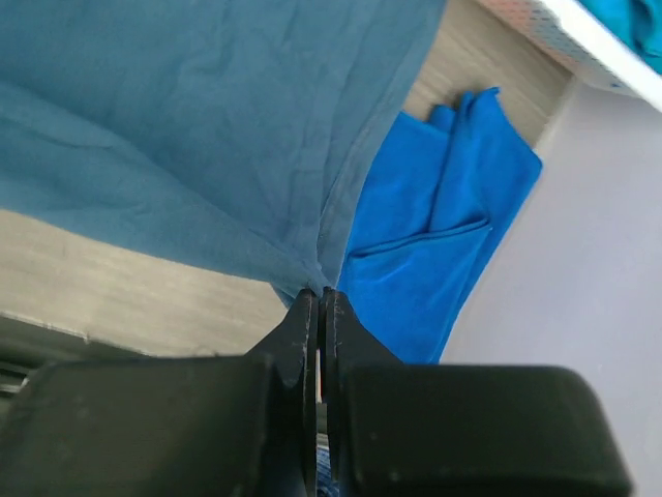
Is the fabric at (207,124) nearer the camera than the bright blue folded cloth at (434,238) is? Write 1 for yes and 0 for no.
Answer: 1
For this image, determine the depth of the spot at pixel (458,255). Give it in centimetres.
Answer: 34.9 cm
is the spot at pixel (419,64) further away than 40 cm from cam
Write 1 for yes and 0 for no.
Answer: 0
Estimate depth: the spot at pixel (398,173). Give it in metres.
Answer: 0.341 m
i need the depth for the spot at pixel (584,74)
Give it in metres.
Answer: 0.319 m
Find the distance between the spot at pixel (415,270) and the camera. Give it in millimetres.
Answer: 353 mm
